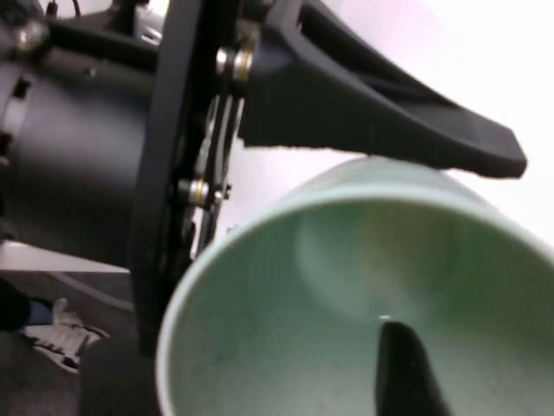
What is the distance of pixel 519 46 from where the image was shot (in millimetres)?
534

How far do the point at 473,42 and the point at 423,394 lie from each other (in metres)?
0.538

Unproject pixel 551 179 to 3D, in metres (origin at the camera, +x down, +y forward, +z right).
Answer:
(-0.038, 0.585, 0.312)

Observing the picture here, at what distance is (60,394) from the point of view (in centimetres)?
161.4

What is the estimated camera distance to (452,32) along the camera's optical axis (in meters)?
0.549

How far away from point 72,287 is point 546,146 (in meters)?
1.566

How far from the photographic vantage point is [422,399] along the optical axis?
0.084 metres

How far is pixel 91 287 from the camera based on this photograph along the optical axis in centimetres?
176.5

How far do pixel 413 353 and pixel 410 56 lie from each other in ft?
1.728

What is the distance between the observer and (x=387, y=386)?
8.9 cm

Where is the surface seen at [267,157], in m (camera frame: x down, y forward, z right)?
(-0.068, 0.622, -0.003)

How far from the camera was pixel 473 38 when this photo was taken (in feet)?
1.787

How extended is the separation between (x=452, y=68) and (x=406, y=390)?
1.771 ft

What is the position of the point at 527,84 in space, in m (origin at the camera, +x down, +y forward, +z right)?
(-0.135, 0.548, 0.267)

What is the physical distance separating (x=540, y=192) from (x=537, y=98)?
0.110m

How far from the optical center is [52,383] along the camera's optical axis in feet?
5.357

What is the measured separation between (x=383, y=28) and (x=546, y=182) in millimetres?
250

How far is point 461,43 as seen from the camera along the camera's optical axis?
55.0cm
